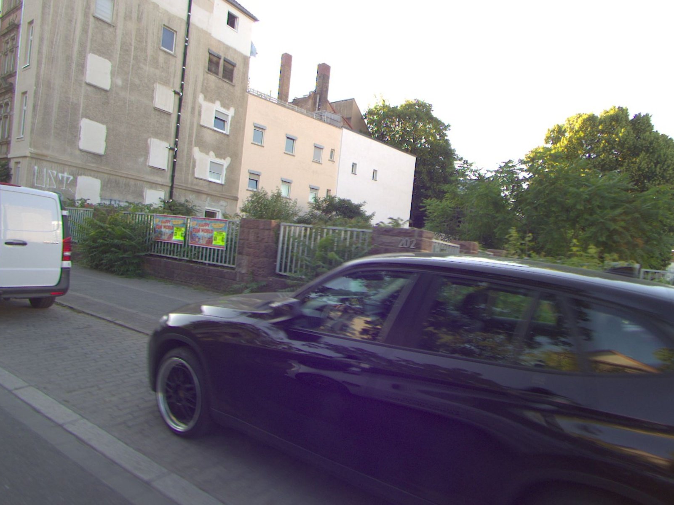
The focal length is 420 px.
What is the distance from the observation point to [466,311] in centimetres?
301

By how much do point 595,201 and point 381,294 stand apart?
472 inches

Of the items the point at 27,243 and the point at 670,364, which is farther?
the point at 27,243

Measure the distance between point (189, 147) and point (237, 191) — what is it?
4926 mm

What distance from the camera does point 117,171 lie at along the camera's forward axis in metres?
26.4

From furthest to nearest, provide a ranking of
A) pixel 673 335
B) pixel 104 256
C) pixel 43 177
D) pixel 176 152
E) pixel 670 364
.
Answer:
pixel 176 152 → pixel 43 177 → pixel 104 256 → pixel 670 364 → pixel 673 335

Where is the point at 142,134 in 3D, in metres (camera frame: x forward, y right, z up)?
(27.43, -12.28, 7.20)

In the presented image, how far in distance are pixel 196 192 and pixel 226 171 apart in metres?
3.04

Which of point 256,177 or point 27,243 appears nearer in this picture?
point 27,243

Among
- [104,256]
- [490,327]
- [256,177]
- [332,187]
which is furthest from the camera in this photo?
[332,187]

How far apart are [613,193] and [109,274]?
16.0 metres

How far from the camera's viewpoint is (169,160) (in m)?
28.9

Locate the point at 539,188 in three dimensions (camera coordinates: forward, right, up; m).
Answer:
(13.40, 6.71, 2.04)

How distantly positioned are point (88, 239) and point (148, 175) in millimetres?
17534

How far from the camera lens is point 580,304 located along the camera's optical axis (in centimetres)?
183

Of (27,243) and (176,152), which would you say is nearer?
(27,243)

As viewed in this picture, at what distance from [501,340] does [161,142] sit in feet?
95.7

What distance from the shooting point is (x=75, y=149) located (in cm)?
2458

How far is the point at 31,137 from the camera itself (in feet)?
75.4

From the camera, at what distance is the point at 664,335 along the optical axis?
5.38ft

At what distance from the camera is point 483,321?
10.6ft

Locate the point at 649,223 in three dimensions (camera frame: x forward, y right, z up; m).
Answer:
(12.90, 10.12, 0.92)

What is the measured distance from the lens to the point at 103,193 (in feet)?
85.1
